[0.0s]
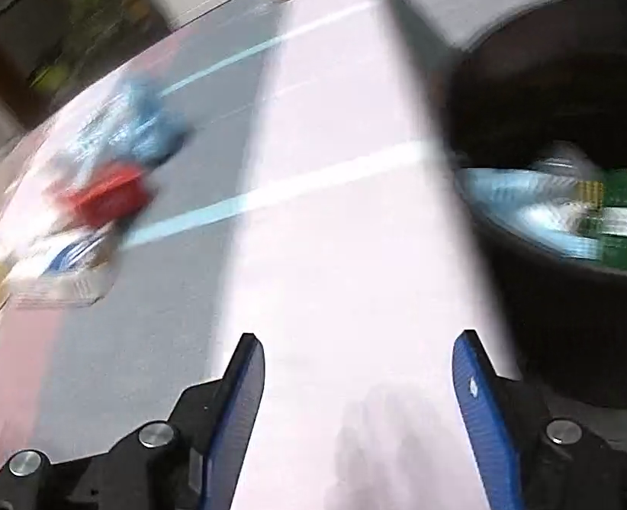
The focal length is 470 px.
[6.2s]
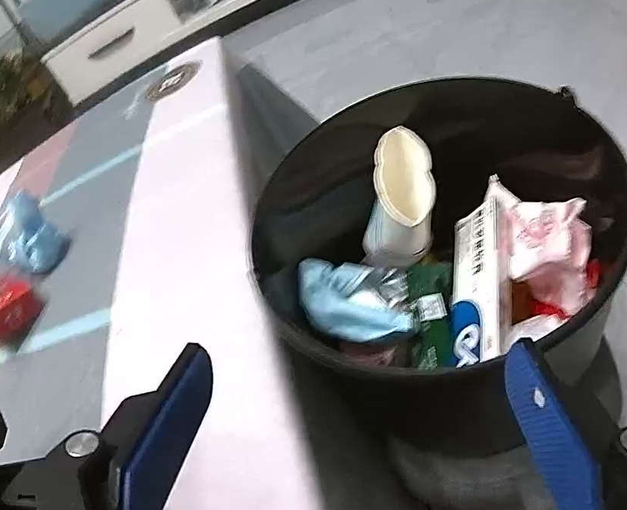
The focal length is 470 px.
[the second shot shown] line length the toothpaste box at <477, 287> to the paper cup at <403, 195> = 77 millimeters.
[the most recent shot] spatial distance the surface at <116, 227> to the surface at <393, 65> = 1026 millimeters.
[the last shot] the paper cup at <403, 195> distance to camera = 303 millimeters.
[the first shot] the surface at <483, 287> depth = 177 millimeters.
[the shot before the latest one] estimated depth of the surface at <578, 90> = 278 millimeters.
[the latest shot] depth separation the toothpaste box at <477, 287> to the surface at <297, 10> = 1447 millimeters.
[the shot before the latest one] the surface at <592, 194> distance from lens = 268 millimeters.
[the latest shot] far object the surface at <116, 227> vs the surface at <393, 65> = The surface at <393, 65>.
